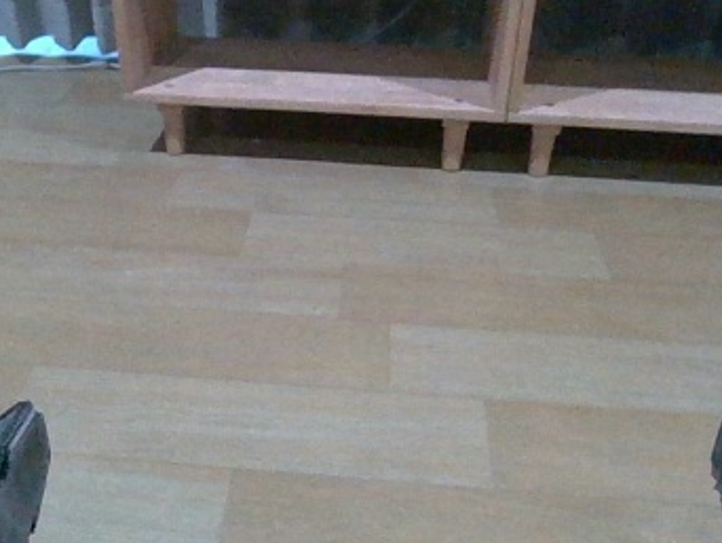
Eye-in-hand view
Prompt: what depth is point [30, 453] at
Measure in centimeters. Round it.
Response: 9 cm

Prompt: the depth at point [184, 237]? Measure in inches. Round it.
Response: 45 in

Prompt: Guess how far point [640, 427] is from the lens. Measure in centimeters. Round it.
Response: 87 cm

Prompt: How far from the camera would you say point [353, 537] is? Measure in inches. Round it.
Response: 29 in

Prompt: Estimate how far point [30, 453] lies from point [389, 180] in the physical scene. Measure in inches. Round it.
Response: 49 in

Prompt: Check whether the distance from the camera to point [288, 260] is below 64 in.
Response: yes

